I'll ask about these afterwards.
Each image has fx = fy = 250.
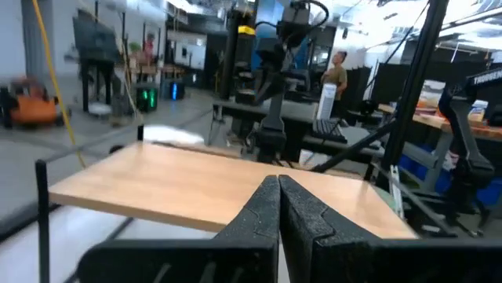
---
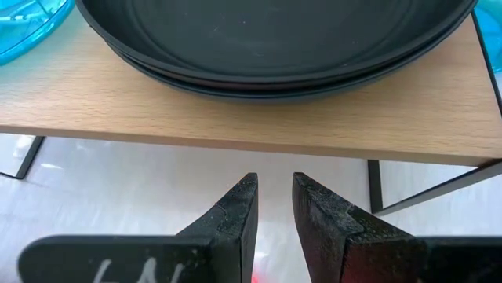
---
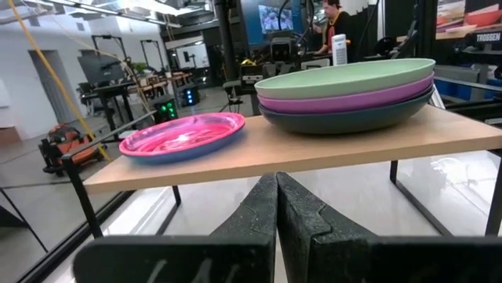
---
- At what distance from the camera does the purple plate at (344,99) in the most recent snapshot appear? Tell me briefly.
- Roughly 0.23 m.
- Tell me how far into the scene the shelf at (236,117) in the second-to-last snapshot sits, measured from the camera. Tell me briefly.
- Estimated at 0.13 m.
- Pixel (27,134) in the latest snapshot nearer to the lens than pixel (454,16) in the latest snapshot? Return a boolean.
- false
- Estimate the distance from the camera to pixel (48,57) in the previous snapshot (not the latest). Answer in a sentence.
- It's roughly 0.16 m from the lens.
